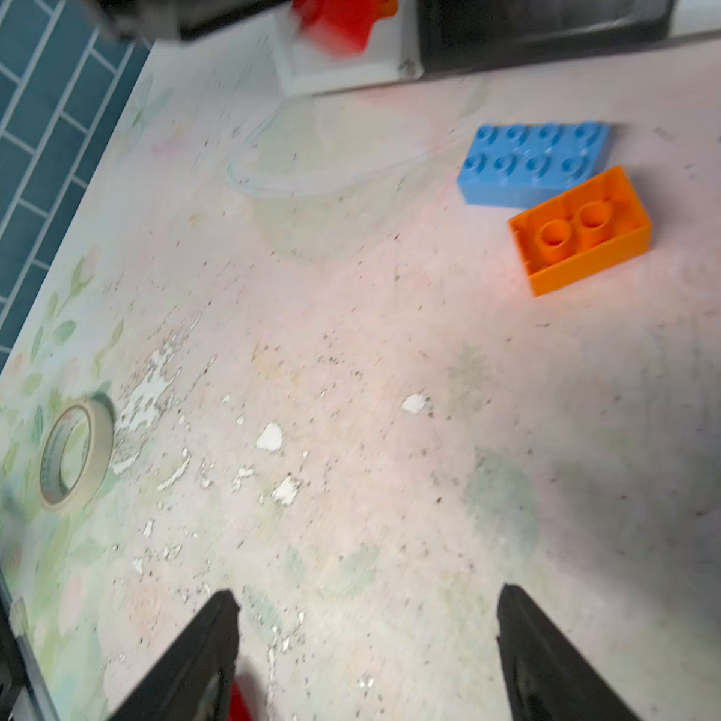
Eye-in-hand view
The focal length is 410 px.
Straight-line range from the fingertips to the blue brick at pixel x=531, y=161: twenty centimetres.
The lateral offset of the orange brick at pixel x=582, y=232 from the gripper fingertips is ten centimetres to the right.
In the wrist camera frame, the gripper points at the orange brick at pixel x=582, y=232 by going up.
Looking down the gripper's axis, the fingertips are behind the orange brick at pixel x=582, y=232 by twelve centimetres.
